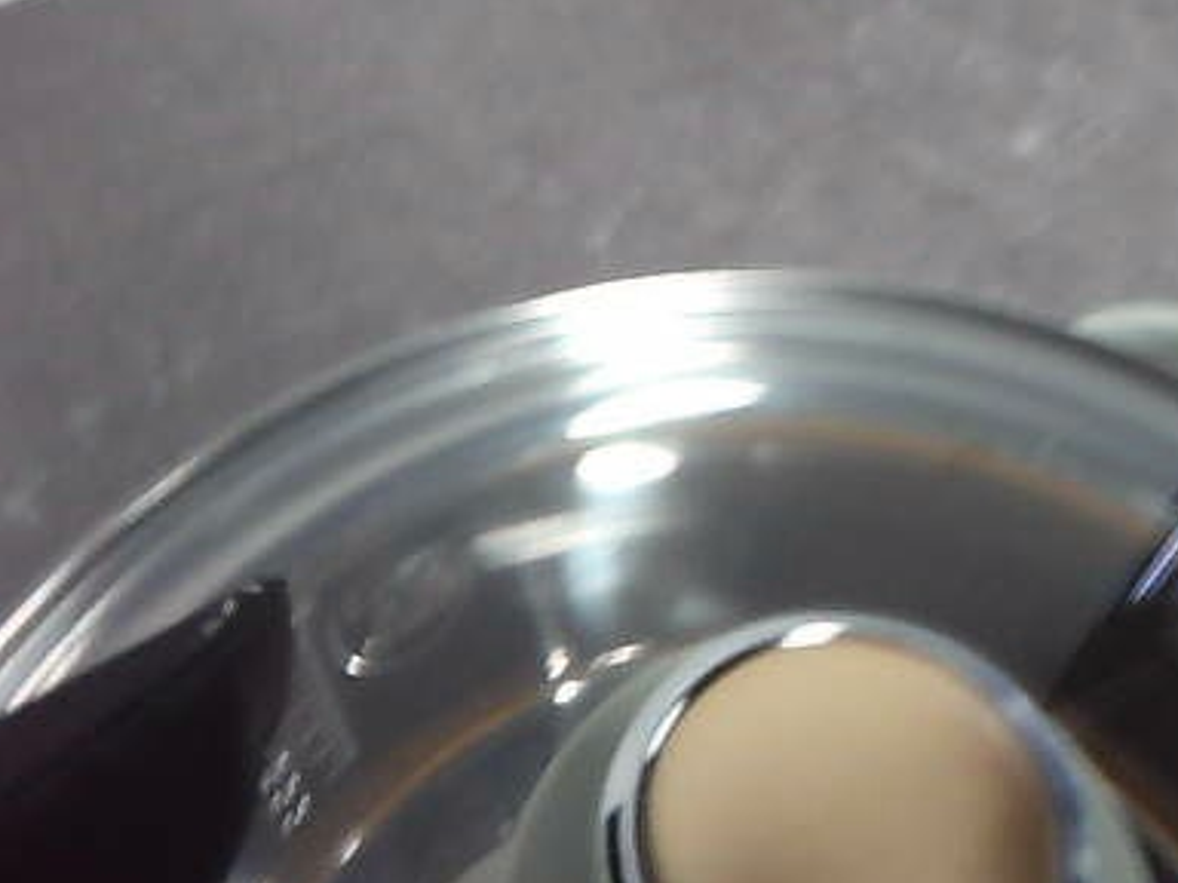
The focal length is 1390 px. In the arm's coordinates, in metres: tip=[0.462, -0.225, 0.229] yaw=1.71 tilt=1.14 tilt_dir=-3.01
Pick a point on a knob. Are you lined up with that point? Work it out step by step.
Knob: at (854, 841)
Spot straight below the gripper: (755, 692)
Offset right in the image: about 0.009 m
Offset up in the image: about -0.014 m
Image right, in the arm's axes = (cos(yaw), sin(yaw)) = (cos(1.71), sin(1.71)) = (-0.139, 0.990)
Image up, in the arm's axes = (-sin(yaw), cos(yaw)) = (-0.990, -0.139)
Move = offset right * image right + offset up * image up = 0.009 * (-0.139, 0.990) + (-0.014) * (-0.990, -0.139) = (0.013, 0.011) m
Goal = tip + move = (0.462, -0.225) + (0.013, 0.011) = (0.475, -0.214) m
Length of the move = sqrt(0.013^2 + 0.011^2) = 0.017 m
Lined up (within 0.02 m)? 0.017 < 0.02, so yes
